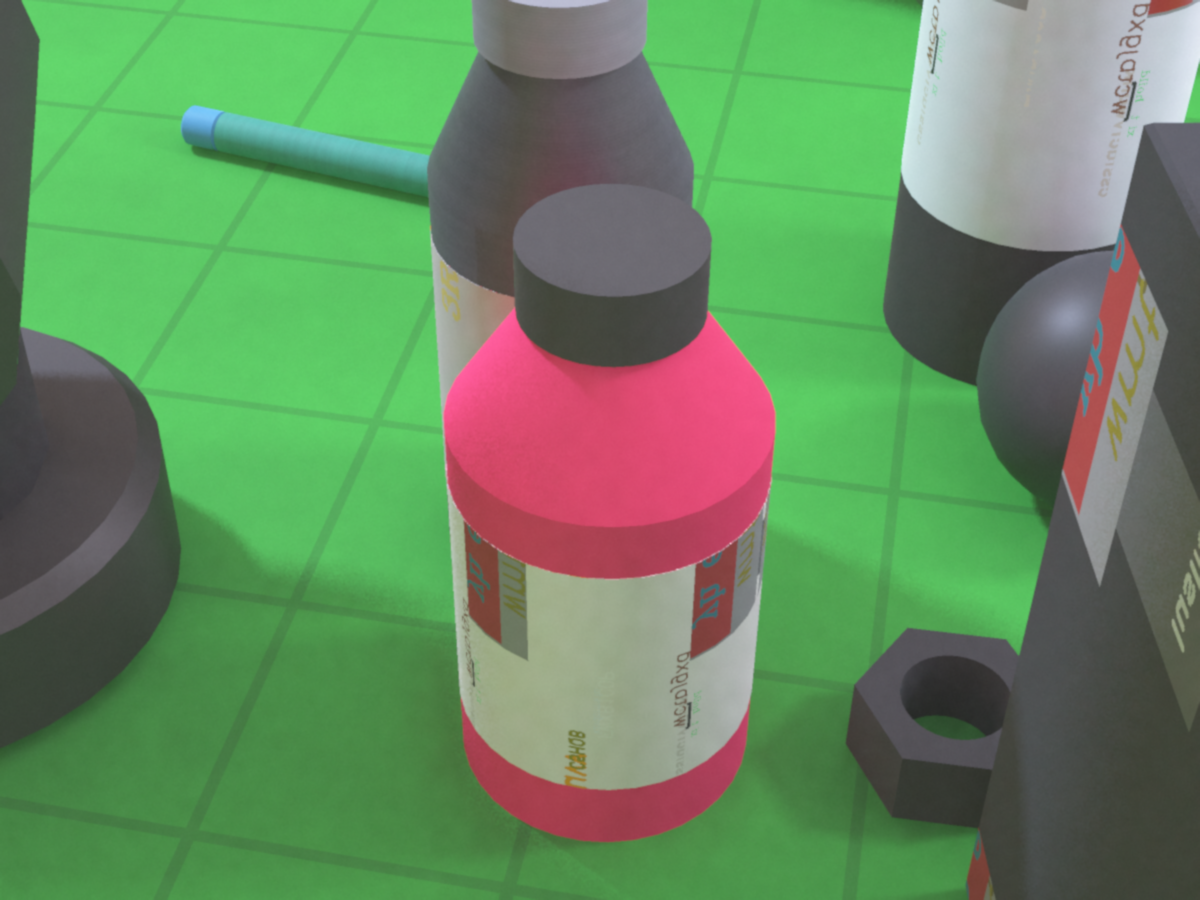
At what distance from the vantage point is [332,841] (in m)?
0.326

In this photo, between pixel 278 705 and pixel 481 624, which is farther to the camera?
pixel 278 705

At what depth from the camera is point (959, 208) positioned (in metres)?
0.401

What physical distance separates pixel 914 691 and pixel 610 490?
98mm

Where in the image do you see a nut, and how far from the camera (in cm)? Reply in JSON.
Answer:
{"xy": [916, 755], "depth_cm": 32.0}

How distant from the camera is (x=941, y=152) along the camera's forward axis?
0.398m

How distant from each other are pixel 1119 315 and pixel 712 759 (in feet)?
0.418

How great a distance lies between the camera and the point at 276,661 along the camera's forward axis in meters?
0.359

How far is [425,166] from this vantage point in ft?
1.568

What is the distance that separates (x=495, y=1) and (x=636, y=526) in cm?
9.1

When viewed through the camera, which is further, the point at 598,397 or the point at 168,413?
the point at 168,413

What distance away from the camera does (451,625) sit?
36.7 centimetres

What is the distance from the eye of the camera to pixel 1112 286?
232mm

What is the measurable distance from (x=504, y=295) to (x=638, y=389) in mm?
58

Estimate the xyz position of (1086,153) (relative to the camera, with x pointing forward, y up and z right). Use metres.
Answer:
(0.382, 0.062, 0.102)

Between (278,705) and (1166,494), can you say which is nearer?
(1166,494)

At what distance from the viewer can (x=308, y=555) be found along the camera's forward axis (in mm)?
381

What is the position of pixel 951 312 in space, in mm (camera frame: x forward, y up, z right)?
(418, 32, 81)
